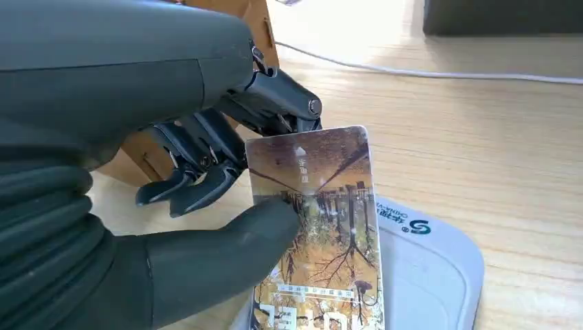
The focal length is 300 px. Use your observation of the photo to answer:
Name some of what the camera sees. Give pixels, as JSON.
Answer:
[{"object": "white card reader", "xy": [432, 269]}]

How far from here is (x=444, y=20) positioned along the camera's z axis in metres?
0.396
